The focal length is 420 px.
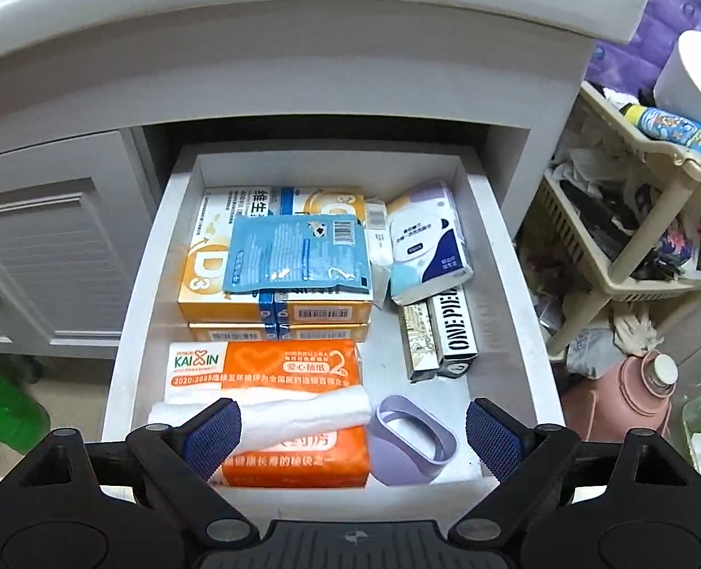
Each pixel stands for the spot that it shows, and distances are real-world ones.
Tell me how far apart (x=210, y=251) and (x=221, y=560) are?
285 millimetres

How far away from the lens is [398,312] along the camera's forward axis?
354mm

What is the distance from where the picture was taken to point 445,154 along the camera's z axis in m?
0.33

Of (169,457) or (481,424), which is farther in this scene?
(481,424)

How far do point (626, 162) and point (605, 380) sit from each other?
30.8cm

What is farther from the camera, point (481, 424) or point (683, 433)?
point (683, 433)

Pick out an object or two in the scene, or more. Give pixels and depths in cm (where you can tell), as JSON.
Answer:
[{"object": "rolled white cloth", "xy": [301, 416]}, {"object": "orange KAIXIN tissue pack", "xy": [290, 367]}, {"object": "purple ring-shaped holder", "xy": [412, 438]}, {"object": "beige rack", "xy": [648, 231], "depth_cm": 34.7}, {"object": "blue sachet", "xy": [298, 254]}]

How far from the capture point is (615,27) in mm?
154

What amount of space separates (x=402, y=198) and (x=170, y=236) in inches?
7.63

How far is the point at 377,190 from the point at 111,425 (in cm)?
27.4

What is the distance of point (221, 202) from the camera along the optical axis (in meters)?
0.34

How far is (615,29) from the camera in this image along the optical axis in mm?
155

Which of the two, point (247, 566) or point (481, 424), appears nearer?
point (247, 566)

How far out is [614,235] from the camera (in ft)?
1.40

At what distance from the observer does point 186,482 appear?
0.07 metres

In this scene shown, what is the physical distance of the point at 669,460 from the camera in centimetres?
6.6

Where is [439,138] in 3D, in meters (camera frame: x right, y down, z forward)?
(0.079, -0.132, 0.357)

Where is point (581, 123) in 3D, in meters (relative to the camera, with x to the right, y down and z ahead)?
(0.314, -0.225, 0.485)
